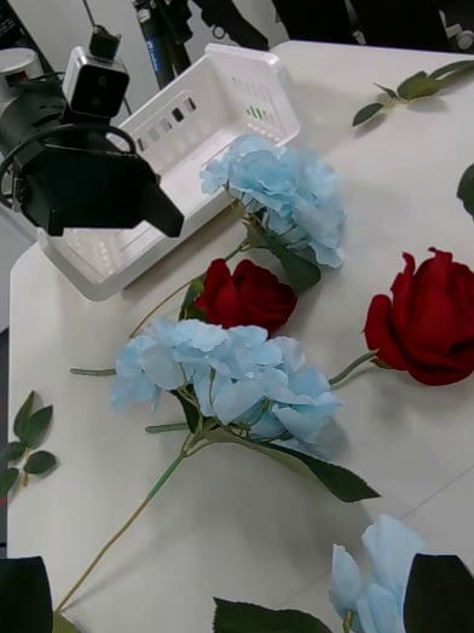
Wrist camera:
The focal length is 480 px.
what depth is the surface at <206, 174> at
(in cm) Around 48.4 cm
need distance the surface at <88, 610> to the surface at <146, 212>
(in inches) Around 12.9 in
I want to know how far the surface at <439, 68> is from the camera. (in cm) Around 58.1 cm
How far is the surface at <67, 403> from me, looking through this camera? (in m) Around 0.552 m
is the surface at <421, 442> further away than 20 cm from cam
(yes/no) Yes
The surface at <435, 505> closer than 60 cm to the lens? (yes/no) Yes
